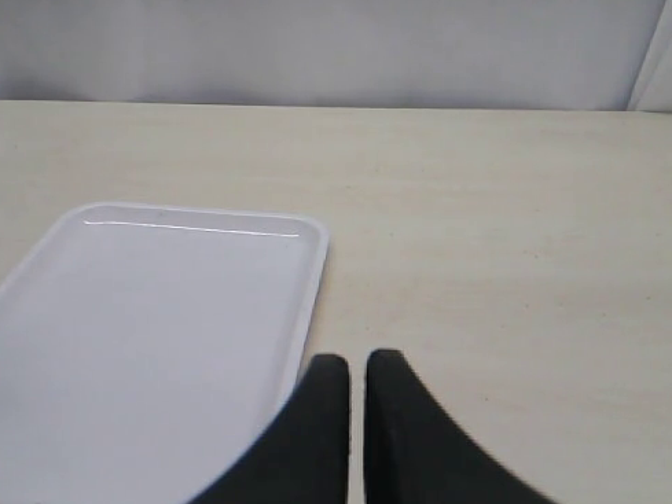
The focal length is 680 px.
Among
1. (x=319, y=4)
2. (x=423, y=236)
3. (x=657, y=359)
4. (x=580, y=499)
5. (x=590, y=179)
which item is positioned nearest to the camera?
(x=580, y=499)

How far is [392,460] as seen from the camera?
0.265 ft

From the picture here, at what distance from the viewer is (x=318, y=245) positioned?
0.486m

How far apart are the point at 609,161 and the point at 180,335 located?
407mm

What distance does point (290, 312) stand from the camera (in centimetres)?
43.2

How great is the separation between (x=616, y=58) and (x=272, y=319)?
1.460ft

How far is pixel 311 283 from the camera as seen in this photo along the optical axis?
44.9 centimetres

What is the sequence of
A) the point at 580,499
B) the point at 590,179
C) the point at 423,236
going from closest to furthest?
the point at 580,499
the point at 423,236
the point at 590,179

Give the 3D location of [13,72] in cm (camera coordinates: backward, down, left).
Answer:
(-70.3, -18.7, 33.4)

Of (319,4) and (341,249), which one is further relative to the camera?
(319,4)

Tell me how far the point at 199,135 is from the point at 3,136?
7.19 inches

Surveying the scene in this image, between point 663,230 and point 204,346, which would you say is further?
point 663,230

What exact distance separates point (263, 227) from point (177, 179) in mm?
114

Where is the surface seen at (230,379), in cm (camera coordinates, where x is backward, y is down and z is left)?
(-38.5, 7.3, 6.0)

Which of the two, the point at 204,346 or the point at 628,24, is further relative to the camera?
the point at 628,24

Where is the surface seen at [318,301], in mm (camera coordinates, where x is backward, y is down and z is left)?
(-442, 32, 12)

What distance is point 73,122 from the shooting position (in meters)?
0.664

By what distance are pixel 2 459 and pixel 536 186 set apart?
43.2 cm

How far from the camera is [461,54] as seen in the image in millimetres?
663

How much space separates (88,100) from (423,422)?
710 millimetres

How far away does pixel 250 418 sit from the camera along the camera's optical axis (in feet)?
1.191

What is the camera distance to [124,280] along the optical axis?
1.502 ft

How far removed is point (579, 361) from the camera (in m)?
0.399
